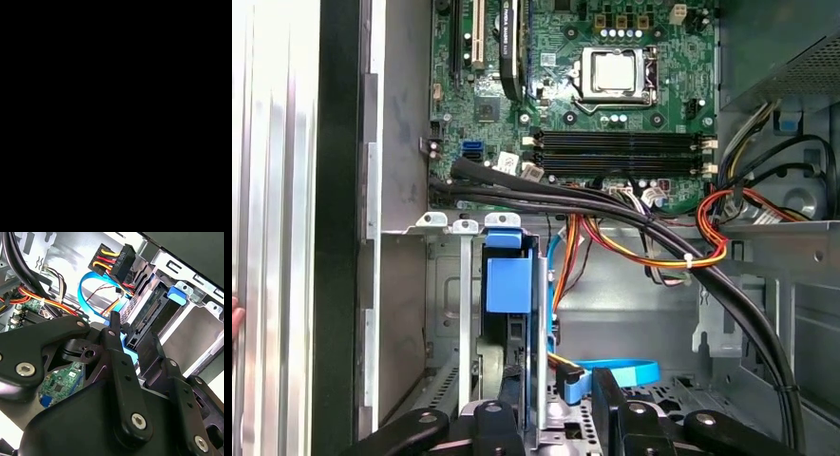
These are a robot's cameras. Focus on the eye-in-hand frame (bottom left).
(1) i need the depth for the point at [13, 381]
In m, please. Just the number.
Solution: 0.062
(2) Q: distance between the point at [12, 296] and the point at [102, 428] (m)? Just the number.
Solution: 0.289
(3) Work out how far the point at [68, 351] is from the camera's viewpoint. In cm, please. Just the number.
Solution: 10.8
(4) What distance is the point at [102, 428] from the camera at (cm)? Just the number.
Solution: 6.4
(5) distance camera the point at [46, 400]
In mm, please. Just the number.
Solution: 434
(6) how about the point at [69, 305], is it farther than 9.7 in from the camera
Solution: yes
